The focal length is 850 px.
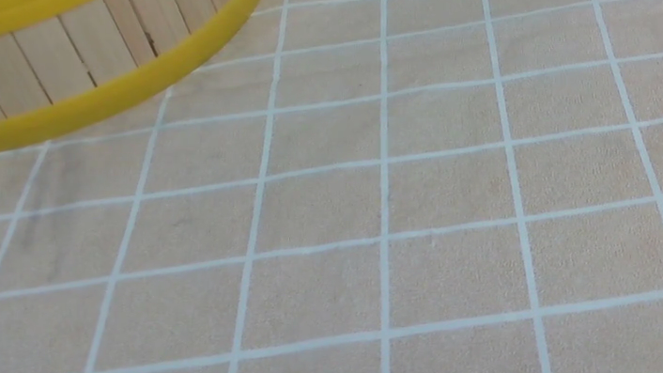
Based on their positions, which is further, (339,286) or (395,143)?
(395,143)

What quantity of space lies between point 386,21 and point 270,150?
9.4cm

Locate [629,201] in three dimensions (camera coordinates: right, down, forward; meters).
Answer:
(0.103, 0.005, 0.285)

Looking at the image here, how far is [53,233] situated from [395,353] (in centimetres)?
15.2

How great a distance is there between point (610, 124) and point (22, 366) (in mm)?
223

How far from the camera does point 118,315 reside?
30.8 centimetres

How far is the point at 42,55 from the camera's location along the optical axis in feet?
1.21

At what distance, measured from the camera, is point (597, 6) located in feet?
1.21

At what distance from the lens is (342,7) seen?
1.371ft

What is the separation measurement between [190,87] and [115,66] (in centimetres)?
3.2

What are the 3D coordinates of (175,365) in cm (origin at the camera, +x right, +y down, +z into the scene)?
(-4.9, 5.8, 28.6)

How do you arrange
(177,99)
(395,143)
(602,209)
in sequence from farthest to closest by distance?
(177,99)
(395,143)
(602,209)

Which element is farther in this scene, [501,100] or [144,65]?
[144,65]

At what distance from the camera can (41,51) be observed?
36.8 cm

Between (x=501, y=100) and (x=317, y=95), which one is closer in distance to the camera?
(x=501, y=100)

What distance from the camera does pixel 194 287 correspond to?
1.012 ft

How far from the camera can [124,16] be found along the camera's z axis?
0.37 m

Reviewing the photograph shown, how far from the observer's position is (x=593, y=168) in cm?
30.0

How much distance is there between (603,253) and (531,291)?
28 mm

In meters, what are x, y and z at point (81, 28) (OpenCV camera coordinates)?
(-0.101, -0.065, 0.367)

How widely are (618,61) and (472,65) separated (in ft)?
0.20

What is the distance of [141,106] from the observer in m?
0.39

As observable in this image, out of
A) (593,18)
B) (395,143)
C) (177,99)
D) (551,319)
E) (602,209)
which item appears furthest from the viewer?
(177,99)
